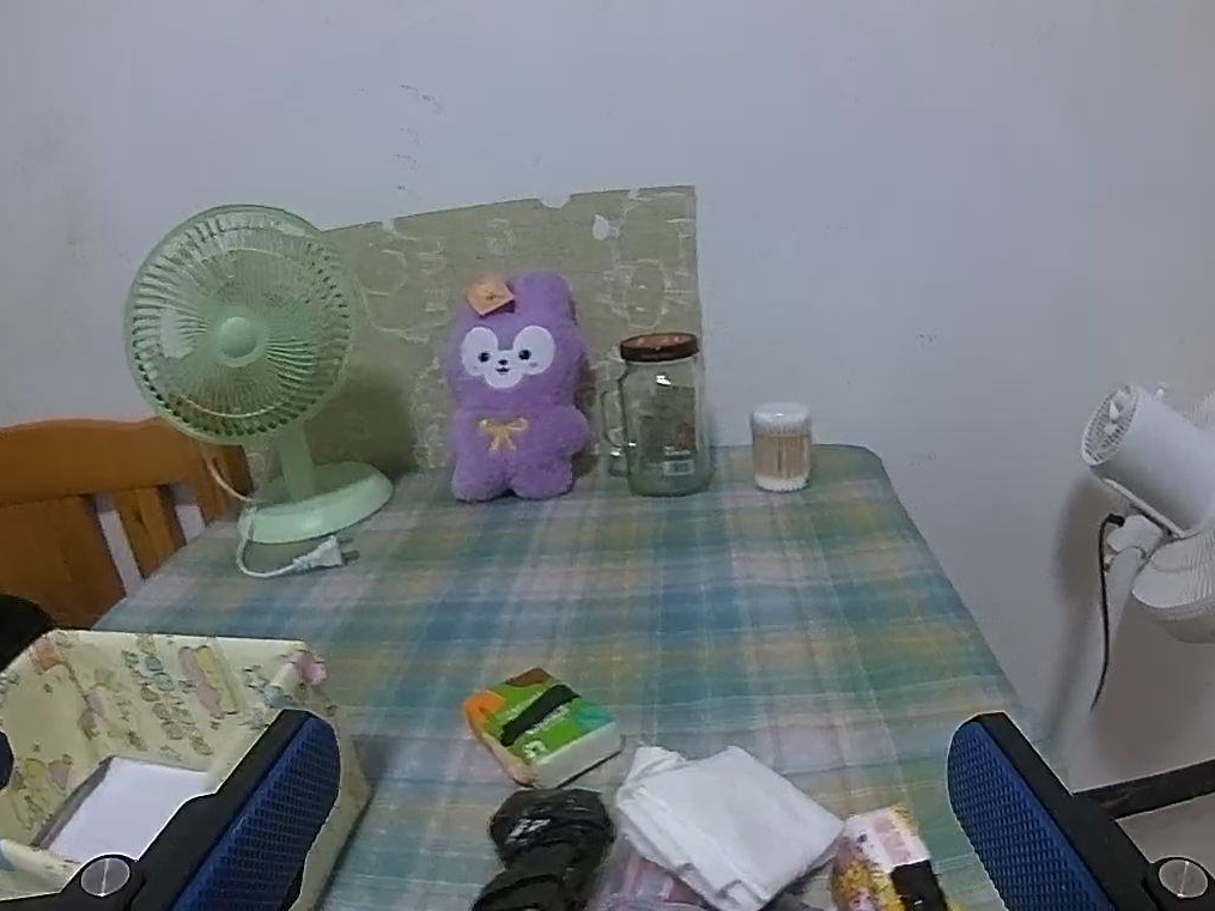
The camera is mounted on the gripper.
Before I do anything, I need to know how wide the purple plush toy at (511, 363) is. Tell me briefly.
About 12.2 cm.
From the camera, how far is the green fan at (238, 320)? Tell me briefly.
I'd say 53.2 cm.
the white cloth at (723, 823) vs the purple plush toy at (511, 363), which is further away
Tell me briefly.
The purple plush toy is further.
